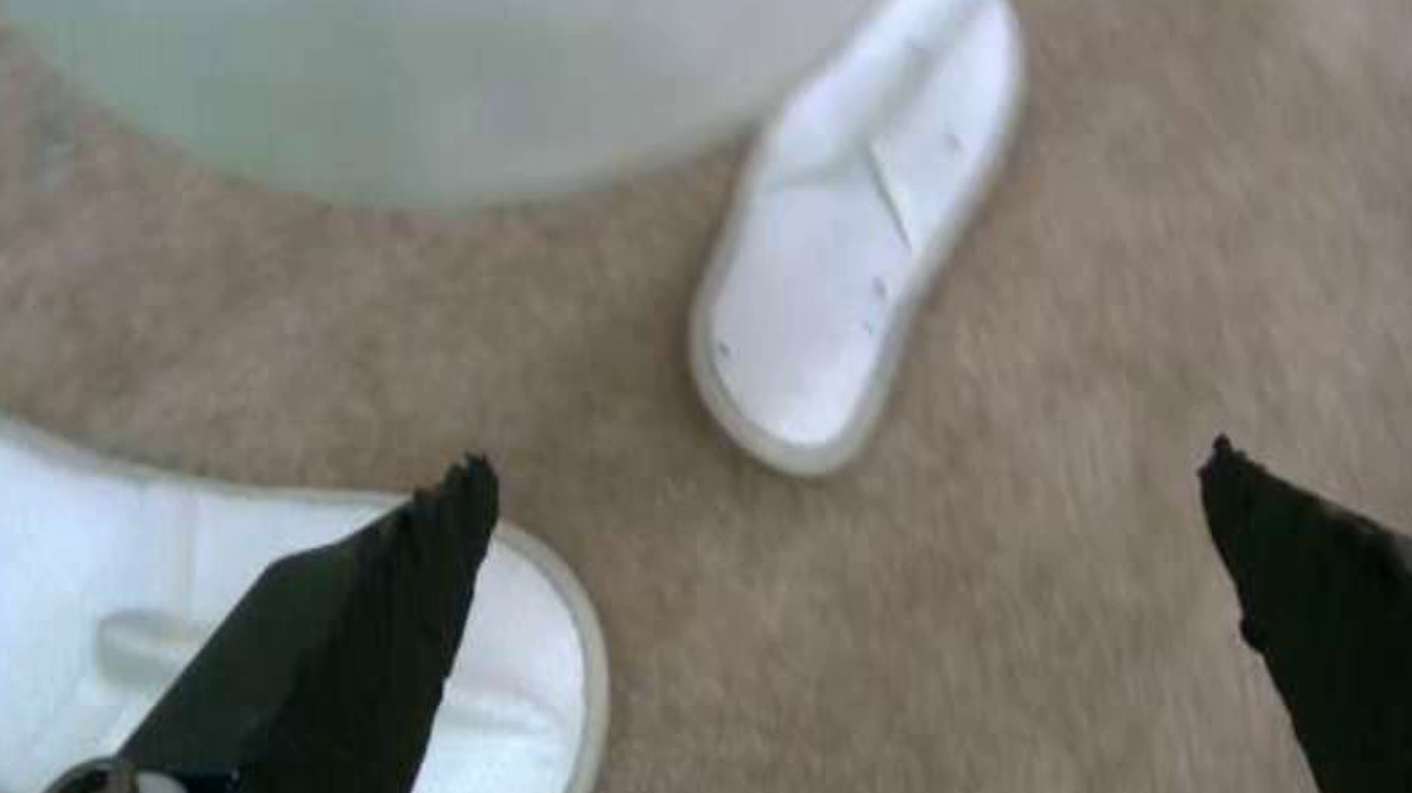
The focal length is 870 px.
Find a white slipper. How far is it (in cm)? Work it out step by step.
Position in the image: (869, 172)
Endpoints: (751, 156), (947, 251)
Apparent size = √((947 − 751)² + (251 − 156)²) = 218 px
Real size ≈ 10.2 cm
Depth = focal length × real size ÷ apparent size = 870 × 10.2 ÷ 218 = 40.7 cm
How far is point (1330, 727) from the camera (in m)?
0.103
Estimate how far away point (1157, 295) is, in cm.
46.5
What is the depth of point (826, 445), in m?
0.372
